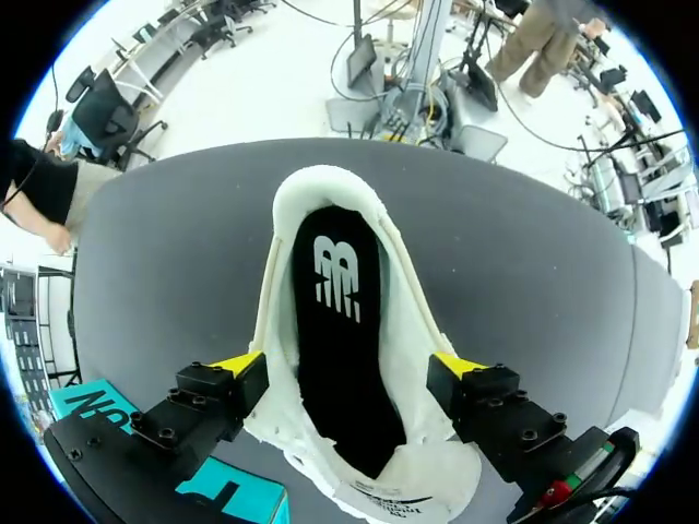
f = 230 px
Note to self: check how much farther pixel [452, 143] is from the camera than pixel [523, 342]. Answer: 65.0cm
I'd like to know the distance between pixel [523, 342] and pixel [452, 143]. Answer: 93.8cm
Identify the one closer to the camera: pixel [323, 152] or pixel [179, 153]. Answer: pixel [323, 152]
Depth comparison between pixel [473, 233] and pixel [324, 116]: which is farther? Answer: pixel [324, 116]
